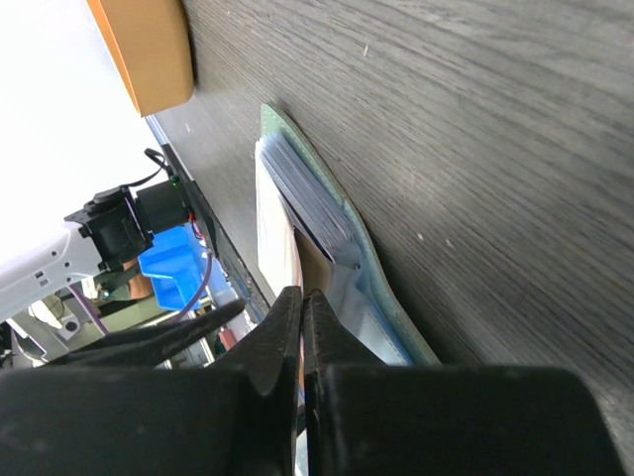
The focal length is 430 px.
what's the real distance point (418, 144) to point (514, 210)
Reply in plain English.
It's about 3.0 cm.

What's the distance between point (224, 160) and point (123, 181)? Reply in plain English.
I get 62.4 cm.

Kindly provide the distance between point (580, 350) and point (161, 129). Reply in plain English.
Just about 63.3 cm.

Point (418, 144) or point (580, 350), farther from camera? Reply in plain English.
Point (418, 144) sits farther back.

